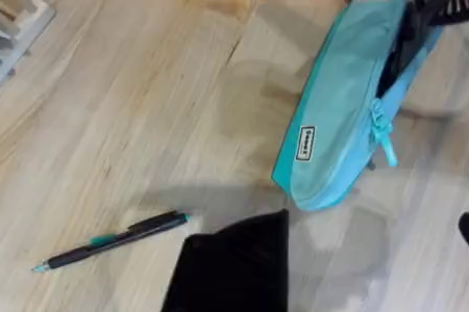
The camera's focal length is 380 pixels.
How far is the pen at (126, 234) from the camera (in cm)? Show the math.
Physical size: about 14.5 cm
Edge pixels: (34, 267), (186, 214)
Size in the image = sqrt((186 - 34)^2 + (267 - 214)^2) = 161 px
Depth = focal length * physical size / size in the image = 380 * 14.5 / 161 = 34.2 cm
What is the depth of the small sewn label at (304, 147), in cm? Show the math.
Physical size: about 3.3 cm
Edge pixels: (303, 160), (308, 126)
Size in the image = sqrt((308 - 303)^2 + (160 - 126)^2) = 34 px
Depth = focal length * physical size / size in the image = 380 * 3.3 / 34 = 36.9 cm
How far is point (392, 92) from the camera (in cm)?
32.5
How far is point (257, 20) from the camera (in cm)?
40.6
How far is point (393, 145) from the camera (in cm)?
41.4
